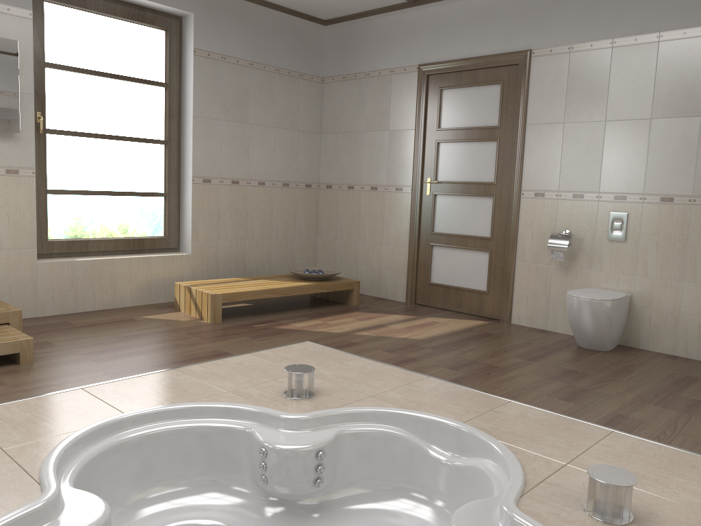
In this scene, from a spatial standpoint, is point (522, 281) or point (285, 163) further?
point (285, 163)

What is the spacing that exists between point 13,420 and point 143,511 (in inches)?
26.0

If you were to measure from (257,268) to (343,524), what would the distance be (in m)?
3.54

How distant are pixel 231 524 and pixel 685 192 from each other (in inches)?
135

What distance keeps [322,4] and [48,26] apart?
7.21 feet

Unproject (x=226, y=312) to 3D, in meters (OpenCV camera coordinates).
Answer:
(-0.98, 0.40, 4.84)

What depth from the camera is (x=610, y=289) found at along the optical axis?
4.34m

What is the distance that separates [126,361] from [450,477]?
1911 mm

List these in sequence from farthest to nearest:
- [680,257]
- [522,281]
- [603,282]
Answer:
[522,281] > [603,282] > [680,257]

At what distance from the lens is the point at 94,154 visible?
476 centimetres

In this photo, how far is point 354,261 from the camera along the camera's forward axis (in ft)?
19.8

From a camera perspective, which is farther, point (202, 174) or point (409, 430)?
point (202, 174)

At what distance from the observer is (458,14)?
5057 millimetres

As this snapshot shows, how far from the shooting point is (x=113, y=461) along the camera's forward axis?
2.48 metres

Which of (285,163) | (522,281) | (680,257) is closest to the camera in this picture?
(680,257)

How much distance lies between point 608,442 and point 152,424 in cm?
196

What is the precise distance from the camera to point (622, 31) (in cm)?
418

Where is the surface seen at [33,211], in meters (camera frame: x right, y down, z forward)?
(-2.24, -0.37, 4.30)

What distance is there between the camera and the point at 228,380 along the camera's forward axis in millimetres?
3159

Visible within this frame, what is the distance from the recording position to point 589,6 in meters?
4.32

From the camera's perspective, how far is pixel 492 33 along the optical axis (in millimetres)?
4855

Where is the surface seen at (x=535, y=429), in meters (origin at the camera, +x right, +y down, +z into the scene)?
(0.82, 0.73, 2.67)

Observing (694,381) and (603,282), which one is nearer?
(694,381)
